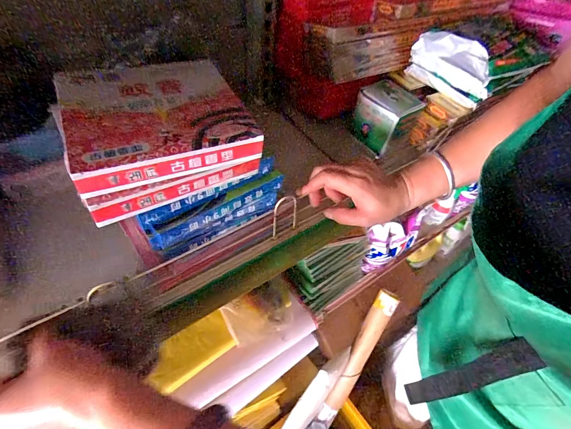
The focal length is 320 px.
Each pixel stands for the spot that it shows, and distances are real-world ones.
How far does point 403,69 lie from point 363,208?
333 mm

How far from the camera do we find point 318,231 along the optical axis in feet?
1.386

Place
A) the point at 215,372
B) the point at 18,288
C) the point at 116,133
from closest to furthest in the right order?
1. the point at 116,133
2. the point at 18,288
3. the point at 215,372

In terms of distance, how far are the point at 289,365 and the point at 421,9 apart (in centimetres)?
66.0

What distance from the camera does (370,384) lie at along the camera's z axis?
99.9 centimetres

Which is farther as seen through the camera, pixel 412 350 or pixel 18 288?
pixel 412 350

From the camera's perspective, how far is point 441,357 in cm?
54.3

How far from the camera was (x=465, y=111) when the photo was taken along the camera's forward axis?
1.670ft

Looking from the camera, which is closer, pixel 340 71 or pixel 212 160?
pixel 212 160

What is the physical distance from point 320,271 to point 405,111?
1.042 feet

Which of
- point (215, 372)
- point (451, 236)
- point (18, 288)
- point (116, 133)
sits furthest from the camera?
point (451, 236)

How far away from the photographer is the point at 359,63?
1.728 feet

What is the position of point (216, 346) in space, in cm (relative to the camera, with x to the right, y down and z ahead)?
(-11.4, 21.7, 52.6)

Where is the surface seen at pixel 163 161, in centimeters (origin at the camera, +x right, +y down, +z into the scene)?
(-9.0, -3.9, 23.5)

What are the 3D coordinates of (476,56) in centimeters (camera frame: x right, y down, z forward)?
(27.0, -22.3, 45.1)

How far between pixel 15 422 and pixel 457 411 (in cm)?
56.7

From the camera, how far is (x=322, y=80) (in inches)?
21.11

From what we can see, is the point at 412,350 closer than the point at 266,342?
No

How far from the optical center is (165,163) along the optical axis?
0.236 metres

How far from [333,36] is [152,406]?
496 mm

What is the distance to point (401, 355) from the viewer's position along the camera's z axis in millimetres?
891

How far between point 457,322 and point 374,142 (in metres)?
0.318

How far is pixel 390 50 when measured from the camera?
53.0 centimetres
